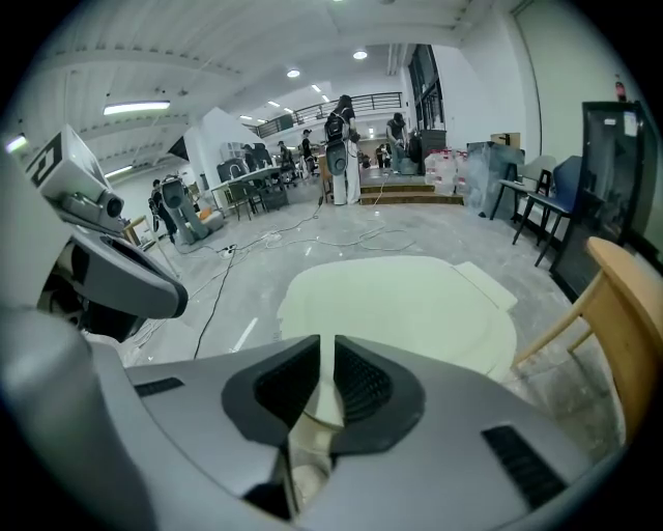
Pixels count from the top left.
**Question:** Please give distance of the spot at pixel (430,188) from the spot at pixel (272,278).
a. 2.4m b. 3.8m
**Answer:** a

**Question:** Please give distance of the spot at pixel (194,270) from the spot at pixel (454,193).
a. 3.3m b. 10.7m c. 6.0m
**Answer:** a

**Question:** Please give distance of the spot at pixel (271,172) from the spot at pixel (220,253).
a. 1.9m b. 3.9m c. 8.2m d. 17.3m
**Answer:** a

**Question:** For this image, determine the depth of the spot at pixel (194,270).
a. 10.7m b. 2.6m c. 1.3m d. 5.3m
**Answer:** c

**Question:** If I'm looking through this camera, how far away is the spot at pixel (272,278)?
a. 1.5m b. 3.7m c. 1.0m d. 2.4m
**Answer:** c

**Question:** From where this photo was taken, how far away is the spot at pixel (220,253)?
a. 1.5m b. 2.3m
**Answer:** a

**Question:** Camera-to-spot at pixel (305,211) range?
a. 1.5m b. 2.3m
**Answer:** b

